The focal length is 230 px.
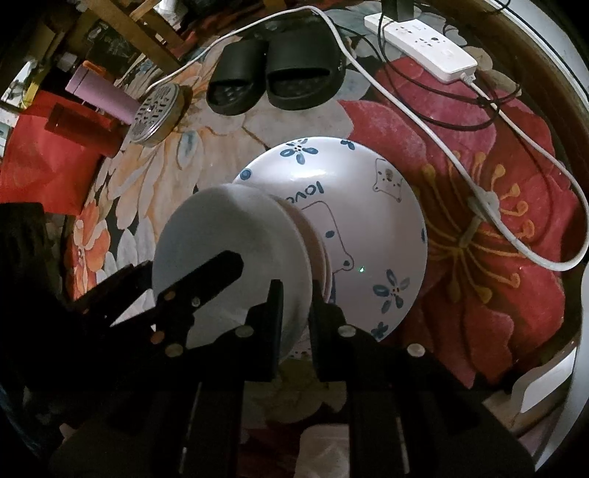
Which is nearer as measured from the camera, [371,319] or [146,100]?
[371,319]

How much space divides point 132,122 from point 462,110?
1.885ft

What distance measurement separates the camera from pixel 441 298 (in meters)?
0.182

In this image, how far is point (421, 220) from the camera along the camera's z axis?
0.142 metres

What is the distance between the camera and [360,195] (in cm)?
19.1

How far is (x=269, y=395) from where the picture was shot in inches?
8.54

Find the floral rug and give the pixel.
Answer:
(515, 312)

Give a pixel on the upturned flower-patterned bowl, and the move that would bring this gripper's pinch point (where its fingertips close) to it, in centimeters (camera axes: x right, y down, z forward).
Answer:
(368, 206), offset (6.6, -6.1, 5.9)

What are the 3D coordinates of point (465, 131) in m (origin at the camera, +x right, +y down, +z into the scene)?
(0.210, -0.125, 0.191)

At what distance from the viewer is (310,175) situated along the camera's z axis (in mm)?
209

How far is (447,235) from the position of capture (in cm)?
18.9

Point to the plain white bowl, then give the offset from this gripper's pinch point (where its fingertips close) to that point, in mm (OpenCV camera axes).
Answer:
[245, 224], offset (-30, -43, 13)

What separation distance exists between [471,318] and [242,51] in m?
0.448

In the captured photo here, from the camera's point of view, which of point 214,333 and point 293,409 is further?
point 293,409

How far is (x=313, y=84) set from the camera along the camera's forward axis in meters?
0.240

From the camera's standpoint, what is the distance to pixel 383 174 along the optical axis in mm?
166

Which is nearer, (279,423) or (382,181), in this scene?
(382,181)

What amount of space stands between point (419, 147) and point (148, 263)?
28.3 centimetres

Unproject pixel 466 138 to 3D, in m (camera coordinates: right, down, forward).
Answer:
(0.208, -0.114, 0.190)

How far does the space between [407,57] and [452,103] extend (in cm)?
10.2
